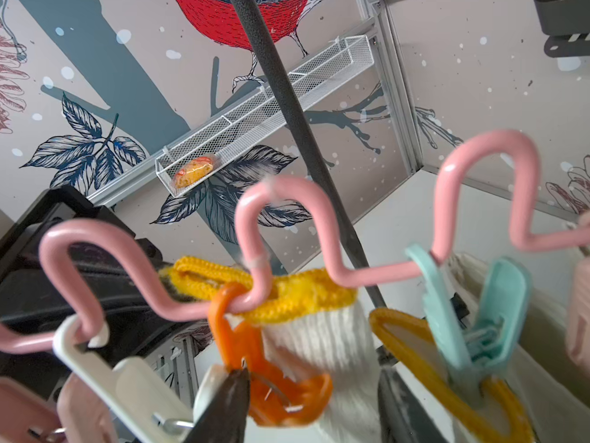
* **farther one between the point at (468, 97) and the point at (141, 3):** point at (468, 97)
* **the point at (203, 81) distance to camera (centimetres):** 57.8
* **viewer distance to the point at (84, 331) (centimetres):** 10.4
